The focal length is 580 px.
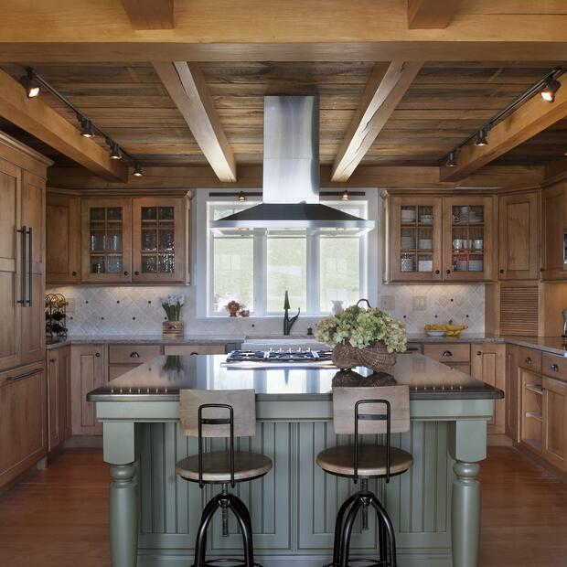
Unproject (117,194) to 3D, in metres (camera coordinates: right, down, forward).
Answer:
(-1.57, -0.84, 5.49)

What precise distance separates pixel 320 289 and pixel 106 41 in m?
3.89

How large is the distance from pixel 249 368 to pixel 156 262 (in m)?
2.64

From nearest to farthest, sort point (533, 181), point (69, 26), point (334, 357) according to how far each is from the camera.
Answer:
point (69, 26), point (334, 357), point (533, 181)

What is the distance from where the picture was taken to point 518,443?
492 cm

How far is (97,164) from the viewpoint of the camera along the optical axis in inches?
189

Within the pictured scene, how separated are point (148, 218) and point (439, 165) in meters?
2.84

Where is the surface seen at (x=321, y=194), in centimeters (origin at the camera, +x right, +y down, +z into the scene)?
(38, -89, 579)

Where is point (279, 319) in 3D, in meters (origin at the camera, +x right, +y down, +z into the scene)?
(-0.04, 0.36, 5.84)

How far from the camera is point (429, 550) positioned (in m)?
2.94

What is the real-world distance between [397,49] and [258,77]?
1114mm

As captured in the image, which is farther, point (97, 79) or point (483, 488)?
point (483, 488)

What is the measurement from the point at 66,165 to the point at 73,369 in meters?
1.93

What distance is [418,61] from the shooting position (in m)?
2.67

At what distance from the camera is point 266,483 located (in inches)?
114

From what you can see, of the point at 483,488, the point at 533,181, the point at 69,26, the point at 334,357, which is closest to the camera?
the point at 69,26

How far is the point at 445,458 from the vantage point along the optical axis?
2.93 meters

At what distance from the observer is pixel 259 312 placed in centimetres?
589

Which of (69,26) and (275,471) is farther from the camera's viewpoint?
(275,471)

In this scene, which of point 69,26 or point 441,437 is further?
point 441,437

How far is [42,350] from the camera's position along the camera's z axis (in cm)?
450

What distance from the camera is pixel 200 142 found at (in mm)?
4086

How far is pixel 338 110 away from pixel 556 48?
1737 millimetres
